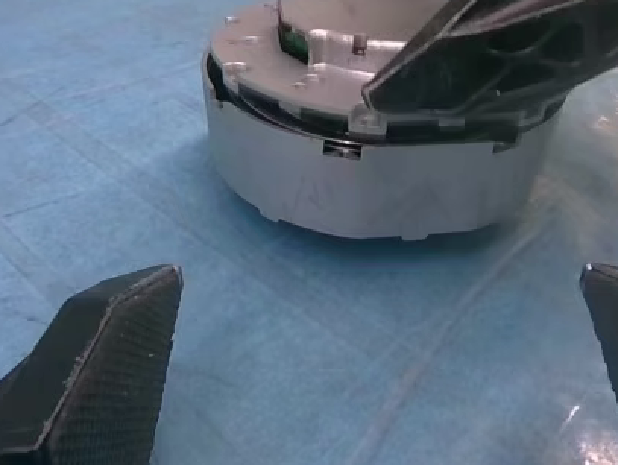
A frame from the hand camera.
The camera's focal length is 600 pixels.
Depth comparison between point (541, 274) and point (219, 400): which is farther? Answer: Point (541, 274).
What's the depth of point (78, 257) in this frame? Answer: Approximately 145 mm.
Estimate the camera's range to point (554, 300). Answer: Approximately 134 mm.
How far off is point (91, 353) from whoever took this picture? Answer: Approximately 69 mm.
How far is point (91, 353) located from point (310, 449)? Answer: Approximately 51 mm.
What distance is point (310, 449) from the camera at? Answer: Approximately 106 mm.
